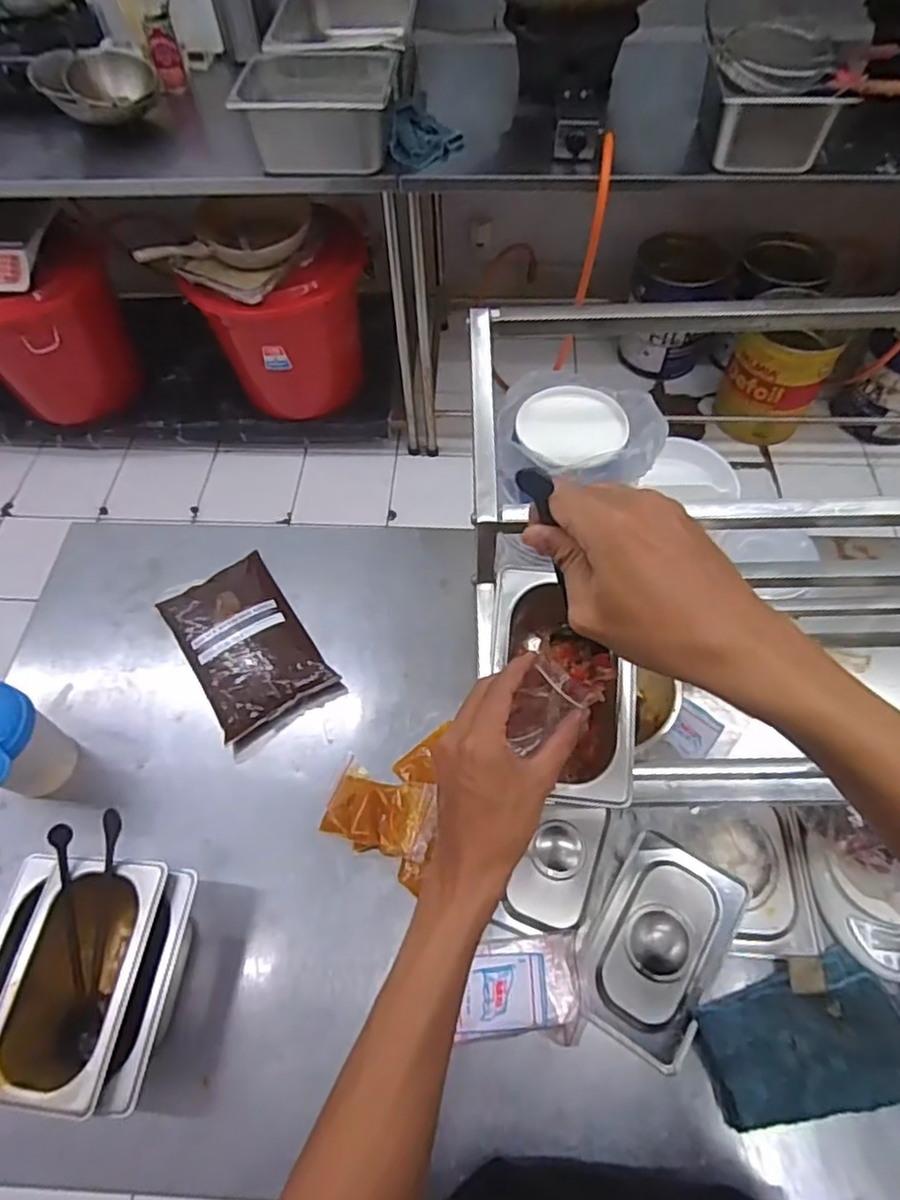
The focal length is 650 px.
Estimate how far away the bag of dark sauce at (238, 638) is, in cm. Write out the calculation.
Edges: (207, 579), (287, 715)
Real size ≈ 19.3 cm
Size in the image = √((287 - 207)² + (715 - 579)²) = 158 px
Distance from the camera = focal length · real size / size in the image = 650 · 19.3 / 158 = 79.4 cm
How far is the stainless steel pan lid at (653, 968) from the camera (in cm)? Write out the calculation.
Edges: (701, 860), (612, 1038)
Real size ≈ 18.7 cm
Size in the image = √((701 - 612)² + (1038 - 860)²) = 199 px
Distance from the camera = focal length · real size / size in the image = 650 · 18.7 / 199 = 61.1 cm
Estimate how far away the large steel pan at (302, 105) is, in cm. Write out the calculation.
Edges: (225, 104), (391, 104)
Real size ≈ 35.4 cm
Size in the image = 391 - 225 = 166 px
Distance from the camera = focal length · real size / size in the image = 650 · 35.4 / 166 = 138.6 cm
